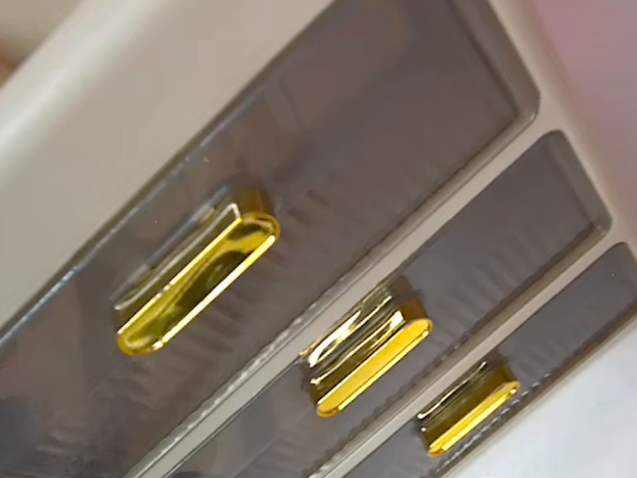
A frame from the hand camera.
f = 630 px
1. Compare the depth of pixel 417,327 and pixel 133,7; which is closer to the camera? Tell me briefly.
Pixel 133,7, by the look of it.
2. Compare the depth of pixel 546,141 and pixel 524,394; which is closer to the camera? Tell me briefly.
Pixel 546,141, by the look of it.
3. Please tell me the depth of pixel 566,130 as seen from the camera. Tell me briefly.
It's roughly 18.8 cm from the lens.
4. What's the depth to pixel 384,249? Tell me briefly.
Depth: 19.8 cm.
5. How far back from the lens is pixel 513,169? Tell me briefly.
Estimated at 19.2 cm.
